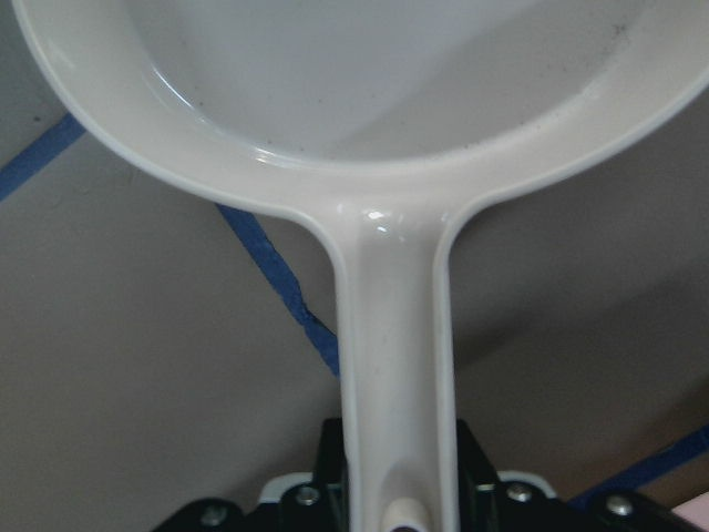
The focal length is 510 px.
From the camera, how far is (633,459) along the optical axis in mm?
197

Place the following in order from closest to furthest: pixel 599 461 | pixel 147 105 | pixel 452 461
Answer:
1. pixel 452 461
2. pixel 147 105
3. pixel 599 461

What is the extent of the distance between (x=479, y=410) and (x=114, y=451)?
0.511 ft

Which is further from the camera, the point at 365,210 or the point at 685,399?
the point at 685,399

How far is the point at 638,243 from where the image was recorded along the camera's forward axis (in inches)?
7.25

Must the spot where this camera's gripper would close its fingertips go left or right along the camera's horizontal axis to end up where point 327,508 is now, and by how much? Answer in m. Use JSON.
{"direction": "left", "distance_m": 0.018}

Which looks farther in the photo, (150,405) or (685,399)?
(150,405)

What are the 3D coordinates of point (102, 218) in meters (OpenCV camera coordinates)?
(-0.103, -0.017, 0.204)

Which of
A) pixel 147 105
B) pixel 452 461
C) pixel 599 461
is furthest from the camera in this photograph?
pixel 599 461

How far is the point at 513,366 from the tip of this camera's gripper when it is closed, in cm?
6.3

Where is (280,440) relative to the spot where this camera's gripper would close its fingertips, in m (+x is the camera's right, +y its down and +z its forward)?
(-0.044, 0.013, 0.052)

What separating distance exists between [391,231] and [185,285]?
10.4cm

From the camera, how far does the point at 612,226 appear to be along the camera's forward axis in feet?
0.605

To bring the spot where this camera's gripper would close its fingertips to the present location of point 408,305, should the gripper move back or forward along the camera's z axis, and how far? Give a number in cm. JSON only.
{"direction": "back", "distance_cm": 2.3}

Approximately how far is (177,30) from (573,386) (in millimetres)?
194

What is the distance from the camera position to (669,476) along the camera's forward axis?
0.645 ft

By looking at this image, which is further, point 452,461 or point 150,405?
point 150,405

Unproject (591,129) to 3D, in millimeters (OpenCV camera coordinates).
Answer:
(71, -41, 157)

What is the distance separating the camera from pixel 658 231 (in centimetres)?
18.3

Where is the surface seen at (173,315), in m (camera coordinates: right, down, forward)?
(-0.076, 0.021, 0.208)

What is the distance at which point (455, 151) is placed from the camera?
17.7 centimetres

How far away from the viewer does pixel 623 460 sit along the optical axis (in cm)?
19.8

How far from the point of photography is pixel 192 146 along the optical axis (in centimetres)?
17.0

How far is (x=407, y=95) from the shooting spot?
0.179 m

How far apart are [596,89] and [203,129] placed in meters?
0.134

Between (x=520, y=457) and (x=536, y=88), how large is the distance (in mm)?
139

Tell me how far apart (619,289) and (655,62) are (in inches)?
3.08
